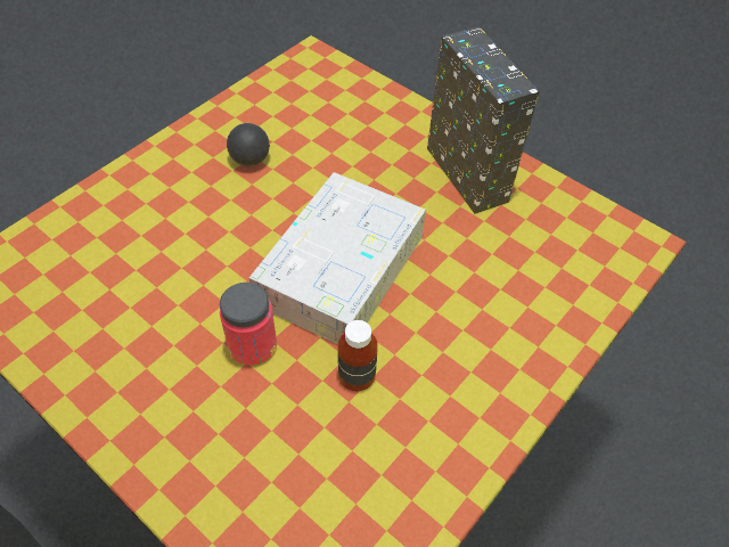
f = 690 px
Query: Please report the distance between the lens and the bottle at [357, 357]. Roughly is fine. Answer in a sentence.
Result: The camera is 0.81 m from the bottle at [357, 357].
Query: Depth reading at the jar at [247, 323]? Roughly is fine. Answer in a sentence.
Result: Its depth is about 0.81 m.
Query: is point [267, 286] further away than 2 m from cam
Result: no
